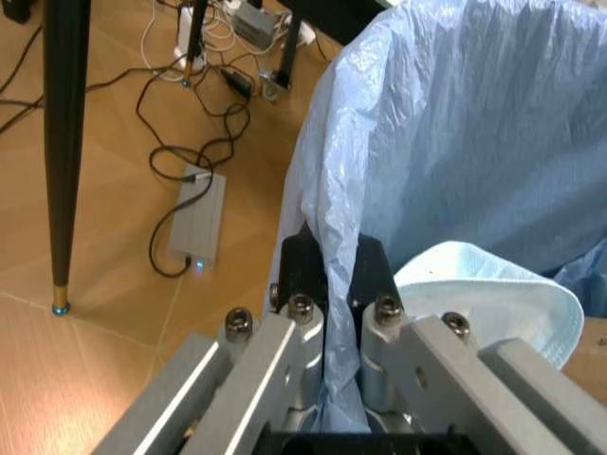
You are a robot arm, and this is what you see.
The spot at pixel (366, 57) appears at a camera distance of 11.8cm.
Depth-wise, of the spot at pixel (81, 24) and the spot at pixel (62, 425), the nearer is the spot at pixel (81, 24).
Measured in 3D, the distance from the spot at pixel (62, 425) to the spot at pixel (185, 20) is 105.3cm.
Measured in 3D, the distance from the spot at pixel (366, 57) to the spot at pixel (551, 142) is 11.9cm.
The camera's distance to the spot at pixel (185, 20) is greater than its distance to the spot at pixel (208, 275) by 25.0cm.
